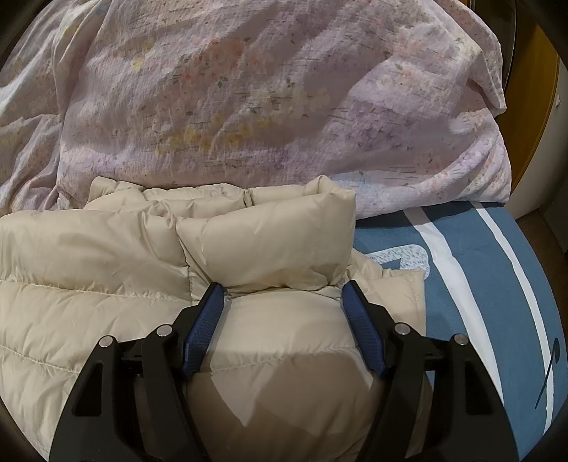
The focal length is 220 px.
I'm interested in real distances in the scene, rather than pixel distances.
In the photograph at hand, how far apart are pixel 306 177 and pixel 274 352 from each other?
11.2cm

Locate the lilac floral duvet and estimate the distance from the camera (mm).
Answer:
(266, 100), 108 mm

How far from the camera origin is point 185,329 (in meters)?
0.07

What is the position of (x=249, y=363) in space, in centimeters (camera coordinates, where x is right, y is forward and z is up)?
(-1.3, 7.3, -5.1)

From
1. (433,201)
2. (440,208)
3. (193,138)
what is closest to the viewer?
(193,138)

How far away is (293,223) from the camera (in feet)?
0.29

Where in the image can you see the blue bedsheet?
[472, 284]

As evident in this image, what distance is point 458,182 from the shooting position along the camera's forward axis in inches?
5.77

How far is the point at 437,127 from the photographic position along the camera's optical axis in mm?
107

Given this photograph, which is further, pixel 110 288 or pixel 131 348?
pixel 110 288

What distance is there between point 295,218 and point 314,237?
0.01m

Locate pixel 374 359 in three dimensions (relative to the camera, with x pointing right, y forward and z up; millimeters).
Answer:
(33, 63, -46)

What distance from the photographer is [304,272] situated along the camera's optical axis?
100 mm

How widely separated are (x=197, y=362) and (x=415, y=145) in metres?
0.17

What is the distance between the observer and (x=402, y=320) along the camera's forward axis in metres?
0.09

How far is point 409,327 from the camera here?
0.223 ft

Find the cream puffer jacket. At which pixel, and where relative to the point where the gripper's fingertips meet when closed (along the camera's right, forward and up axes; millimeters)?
(117, 302), offset (-91, -40, -2)

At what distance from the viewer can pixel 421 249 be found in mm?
155

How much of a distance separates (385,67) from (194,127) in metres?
0.12

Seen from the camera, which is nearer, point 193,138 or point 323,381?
point 323,381
